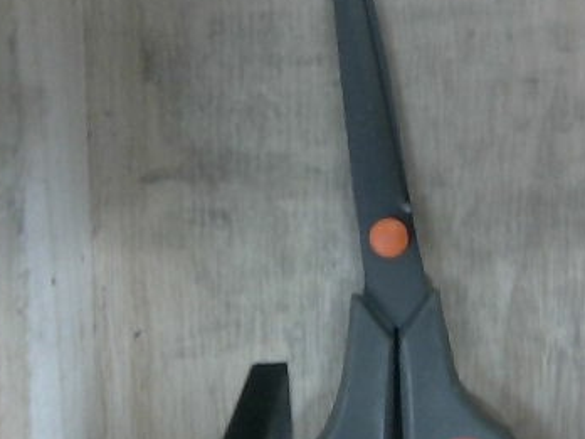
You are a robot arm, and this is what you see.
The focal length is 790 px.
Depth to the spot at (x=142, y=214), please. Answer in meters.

approx. 0.208 metres

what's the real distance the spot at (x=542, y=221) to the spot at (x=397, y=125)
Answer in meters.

approx. 0.044 metres

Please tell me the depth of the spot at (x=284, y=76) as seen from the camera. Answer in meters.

approx. 0.199 metres

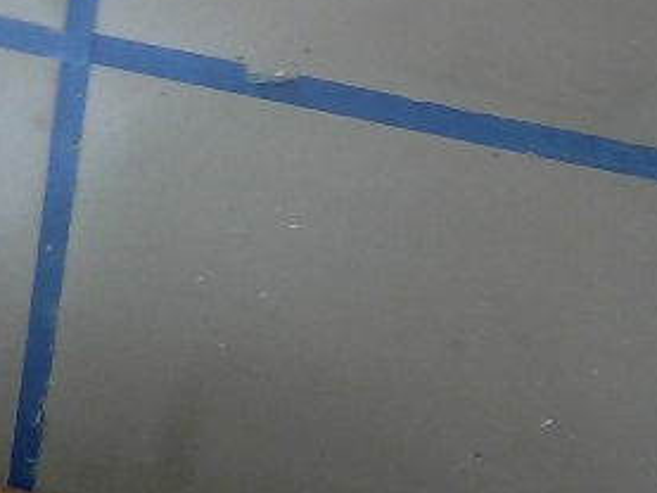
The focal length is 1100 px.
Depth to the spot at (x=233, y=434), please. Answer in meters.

approx. 0.374 metres

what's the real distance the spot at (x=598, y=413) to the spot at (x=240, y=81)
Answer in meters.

approx. 0.155 metres

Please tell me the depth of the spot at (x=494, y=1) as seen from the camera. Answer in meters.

approx. 0.321 metres

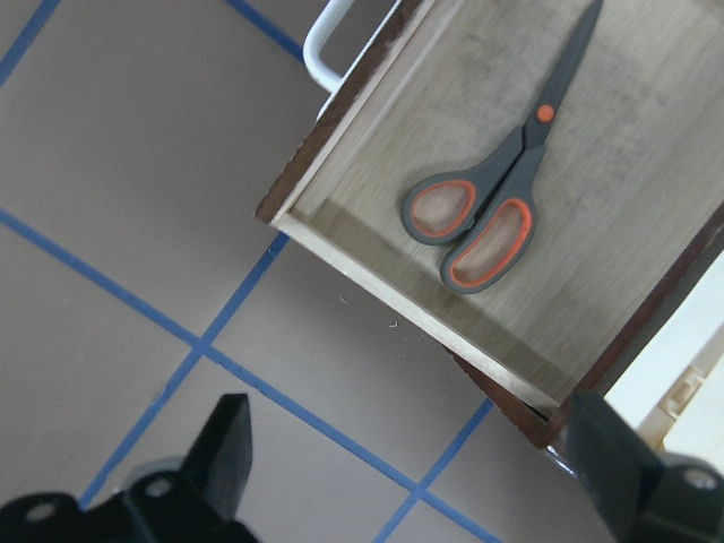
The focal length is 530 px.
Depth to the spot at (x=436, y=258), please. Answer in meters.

approx. 0.331 metres

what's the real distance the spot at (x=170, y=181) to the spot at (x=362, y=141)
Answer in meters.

approx. 0.179 metres

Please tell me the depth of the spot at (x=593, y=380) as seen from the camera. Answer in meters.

approx. 0.260 metres

